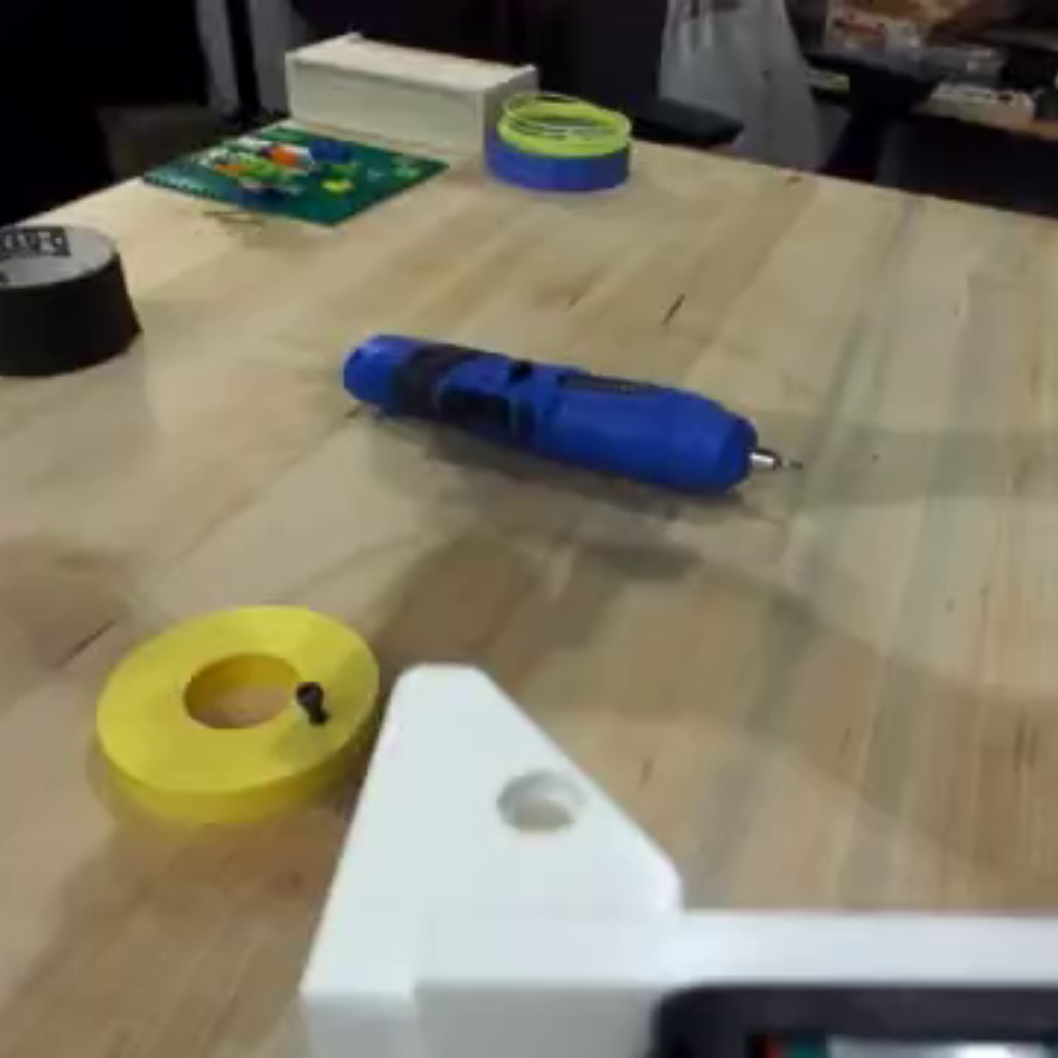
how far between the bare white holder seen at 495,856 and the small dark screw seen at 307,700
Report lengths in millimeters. 244 mm
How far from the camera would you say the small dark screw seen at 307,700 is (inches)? 13.7 in
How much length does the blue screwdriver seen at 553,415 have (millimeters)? 215 mm
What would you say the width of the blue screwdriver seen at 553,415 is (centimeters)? 4.4 cm
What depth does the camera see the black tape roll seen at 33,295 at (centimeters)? 52.2 cm
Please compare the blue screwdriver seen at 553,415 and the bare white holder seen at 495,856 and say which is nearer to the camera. The bare white holder
